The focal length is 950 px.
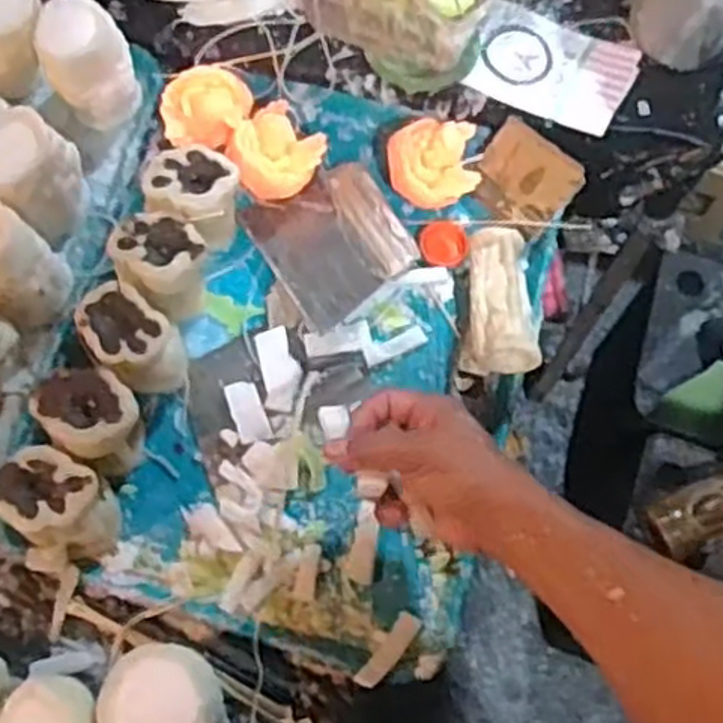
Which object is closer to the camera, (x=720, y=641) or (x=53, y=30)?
(x=720, y=641)

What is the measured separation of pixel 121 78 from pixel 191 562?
38.6cm

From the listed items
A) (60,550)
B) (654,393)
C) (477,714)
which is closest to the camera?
(60,550)

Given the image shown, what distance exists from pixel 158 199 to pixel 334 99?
19.9 cm

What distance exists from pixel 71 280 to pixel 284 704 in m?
0.354

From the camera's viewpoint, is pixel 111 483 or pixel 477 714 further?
pixel 477 714

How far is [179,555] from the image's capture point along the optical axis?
2.289 ft

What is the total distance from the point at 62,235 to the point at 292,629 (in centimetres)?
35.7

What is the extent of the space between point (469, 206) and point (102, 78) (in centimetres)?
31.2

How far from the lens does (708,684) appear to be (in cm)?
44.8

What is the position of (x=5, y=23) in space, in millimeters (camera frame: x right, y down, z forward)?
(-281, -267, 724)

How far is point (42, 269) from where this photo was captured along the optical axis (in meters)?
0.704

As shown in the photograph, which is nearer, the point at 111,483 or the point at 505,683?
the point at 111,483

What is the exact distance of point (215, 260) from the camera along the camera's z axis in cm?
76.3

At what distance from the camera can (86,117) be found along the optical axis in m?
0.783

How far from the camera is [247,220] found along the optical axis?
2.530ft

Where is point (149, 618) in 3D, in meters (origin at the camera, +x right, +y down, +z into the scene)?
(-0.149, 0.179, 0.668)

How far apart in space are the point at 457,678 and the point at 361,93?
835 millimetres

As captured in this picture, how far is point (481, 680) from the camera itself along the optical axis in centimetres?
129.7

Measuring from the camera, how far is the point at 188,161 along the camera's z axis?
27.87 inches

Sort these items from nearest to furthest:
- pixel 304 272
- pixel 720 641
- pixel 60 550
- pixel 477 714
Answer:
pixel 720 641 → pixel 60 550 → pixel 304 272 → pixel 477 714

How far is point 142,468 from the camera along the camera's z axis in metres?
0.710

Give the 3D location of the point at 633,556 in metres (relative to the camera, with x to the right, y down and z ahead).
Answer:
(0.141, 0.101, 0.501)
